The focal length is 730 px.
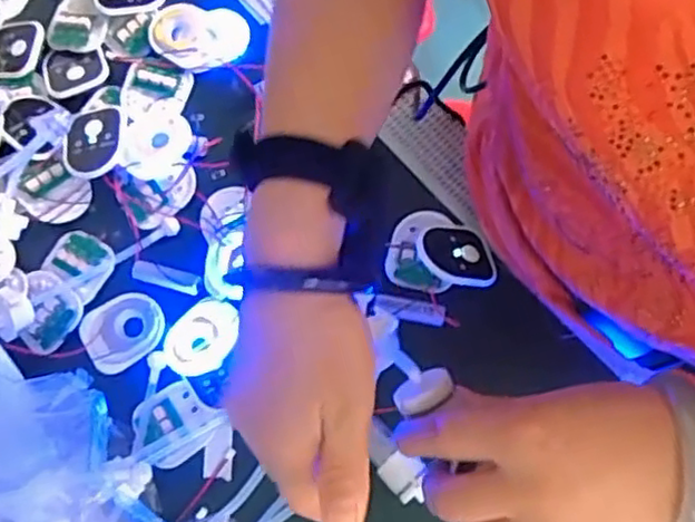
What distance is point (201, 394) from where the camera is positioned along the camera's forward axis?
0.497m

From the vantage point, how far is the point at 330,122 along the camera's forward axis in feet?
1.183

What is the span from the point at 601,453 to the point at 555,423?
2.1cm

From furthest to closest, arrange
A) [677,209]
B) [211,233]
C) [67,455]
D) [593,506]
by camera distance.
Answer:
[211,233] → [67,455] → [593,506] → [677,209]

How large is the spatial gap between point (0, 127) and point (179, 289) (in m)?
0.182

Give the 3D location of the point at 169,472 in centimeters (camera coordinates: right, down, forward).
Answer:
(-12.2, 14.5, 49.8)

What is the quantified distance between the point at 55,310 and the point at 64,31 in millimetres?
228

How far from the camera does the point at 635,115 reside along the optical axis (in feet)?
0.782

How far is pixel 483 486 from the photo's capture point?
1.017 ft

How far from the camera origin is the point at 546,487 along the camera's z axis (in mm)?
293

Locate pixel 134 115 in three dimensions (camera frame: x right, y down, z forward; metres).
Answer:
(-0.164, -0.112, 0.559)

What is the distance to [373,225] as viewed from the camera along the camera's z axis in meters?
0.529

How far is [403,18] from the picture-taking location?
0.350 meters

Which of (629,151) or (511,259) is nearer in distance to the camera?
(629,151)

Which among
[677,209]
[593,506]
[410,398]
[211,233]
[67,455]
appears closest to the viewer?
[677,209]

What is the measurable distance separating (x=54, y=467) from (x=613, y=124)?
383 millimetres

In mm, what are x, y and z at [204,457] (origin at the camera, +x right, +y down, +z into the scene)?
(-98, 134, 497)

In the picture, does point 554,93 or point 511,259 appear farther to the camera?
point 511,259

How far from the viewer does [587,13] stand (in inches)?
8.77

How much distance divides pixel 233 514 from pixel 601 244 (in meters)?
0.289

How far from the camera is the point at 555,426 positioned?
29.7cm

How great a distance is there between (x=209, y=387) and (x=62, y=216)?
17.6 centimetres
